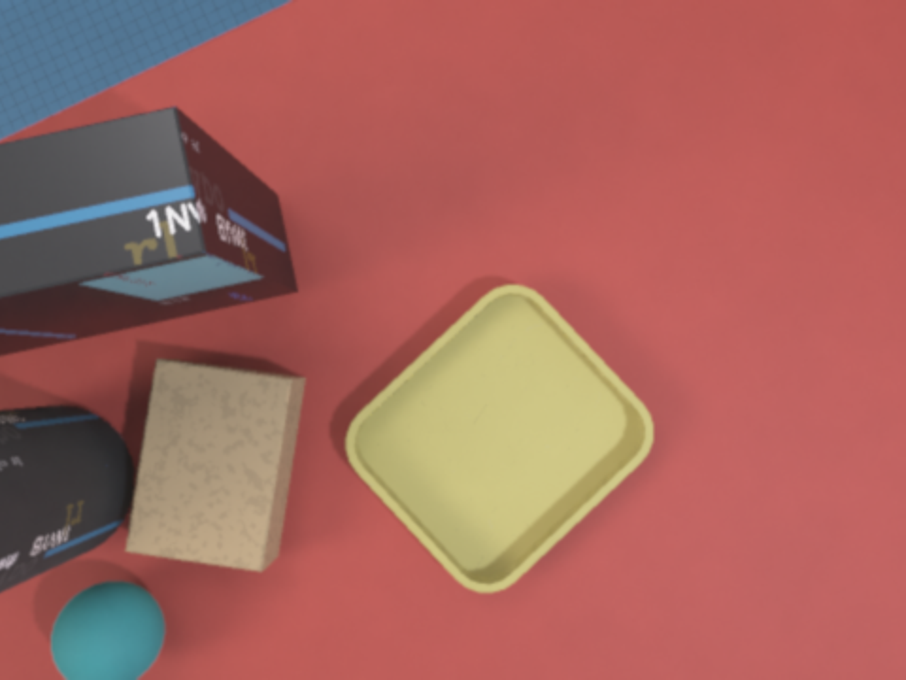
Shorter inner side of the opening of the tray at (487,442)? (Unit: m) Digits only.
0.089
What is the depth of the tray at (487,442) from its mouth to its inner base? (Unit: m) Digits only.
0.014
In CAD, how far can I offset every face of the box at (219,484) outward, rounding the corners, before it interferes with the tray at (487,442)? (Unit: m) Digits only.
0.024
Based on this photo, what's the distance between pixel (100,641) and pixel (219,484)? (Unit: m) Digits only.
0.073
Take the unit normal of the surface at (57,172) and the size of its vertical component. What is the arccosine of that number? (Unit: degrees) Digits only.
0
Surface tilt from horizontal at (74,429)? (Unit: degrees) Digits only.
90
